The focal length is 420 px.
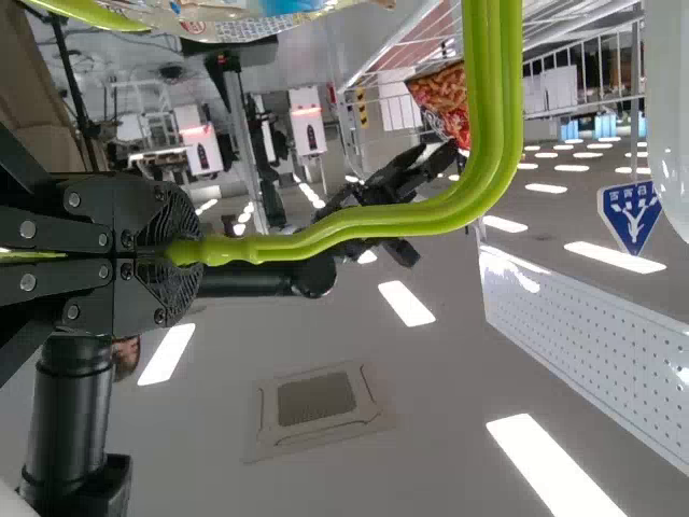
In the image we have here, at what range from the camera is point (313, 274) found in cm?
60.3

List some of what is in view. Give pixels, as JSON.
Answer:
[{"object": "green handle", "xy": [323, 228]}]

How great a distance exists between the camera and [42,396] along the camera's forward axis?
429 millimetres

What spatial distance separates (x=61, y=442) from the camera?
1.404ft

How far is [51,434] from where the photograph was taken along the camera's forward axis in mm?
427
